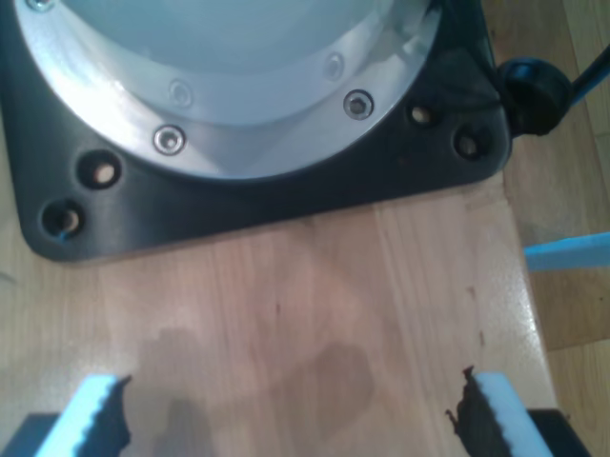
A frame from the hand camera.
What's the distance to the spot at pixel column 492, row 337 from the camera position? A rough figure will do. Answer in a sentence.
The distance between the lens and the spot at pixel column 492, row 337 is 176 mm.
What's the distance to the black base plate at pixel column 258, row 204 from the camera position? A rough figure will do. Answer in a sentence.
The distance between the lens and the black base plate at pixel column 258, row 204 is 159 mm.
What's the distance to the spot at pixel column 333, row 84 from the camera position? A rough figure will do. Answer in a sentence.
The distance between the lens and the spot at pixel column 333, row 84 is 117 mm.
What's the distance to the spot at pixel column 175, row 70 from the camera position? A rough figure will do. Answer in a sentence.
The distance between the lens and the spot at pixel column 175, row 70 is 102 mm.
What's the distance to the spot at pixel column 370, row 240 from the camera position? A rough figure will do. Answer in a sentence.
The distance between the lens and the spot at pixel column 370, row 240 is 176 mm.
